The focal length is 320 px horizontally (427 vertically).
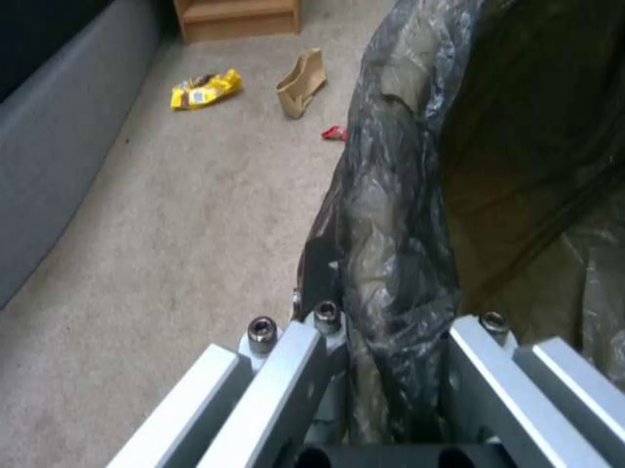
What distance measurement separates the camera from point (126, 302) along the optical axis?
0.526 metres

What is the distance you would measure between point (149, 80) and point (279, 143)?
494mm

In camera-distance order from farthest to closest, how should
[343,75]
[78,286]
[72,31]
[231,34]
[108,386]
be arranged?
[231,34]
[343,75]
[72,31]
[78,286]
[108,386]

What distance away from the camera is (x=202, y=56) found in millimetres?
1001

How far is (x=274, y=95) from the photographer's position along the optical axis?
843mm

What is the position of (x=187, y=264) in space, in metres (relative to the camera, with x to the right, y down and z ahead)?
(-0.220, 0.037, 0.560)

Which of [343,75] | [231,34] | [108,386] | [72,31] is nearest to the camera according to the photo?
[108,386]

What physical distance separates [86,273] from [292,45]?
74.7cm

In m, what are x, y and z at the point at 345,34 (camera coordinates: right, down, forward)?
(0.108, -0.485, 1.010)

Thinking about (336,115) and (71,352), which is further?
(336,115)

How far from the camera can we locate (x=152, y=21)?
3.145 ft

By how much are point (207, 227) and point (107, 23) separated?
48.9 centimetres

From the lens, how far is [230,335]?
18.89 inches

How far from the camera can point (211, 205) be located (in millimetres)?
636

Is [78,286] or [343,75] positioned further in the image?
[343,75]

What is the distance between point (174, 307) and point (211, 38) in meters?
0.814

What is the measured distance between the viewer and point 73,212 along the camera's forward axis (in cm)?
64.9

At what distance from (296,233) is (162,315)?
246 mm

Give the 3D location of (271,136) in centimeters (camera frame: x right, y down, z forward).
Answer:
(-9.3, -17.6, 74.6)

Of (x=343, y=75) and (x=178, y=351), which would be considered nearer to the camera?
(x=178, y=351)

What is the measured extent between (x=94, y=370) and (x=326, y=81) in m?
0.711

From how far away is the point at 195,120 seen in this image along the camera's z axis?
0.807m

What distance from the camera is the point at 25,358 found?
484 millimetres
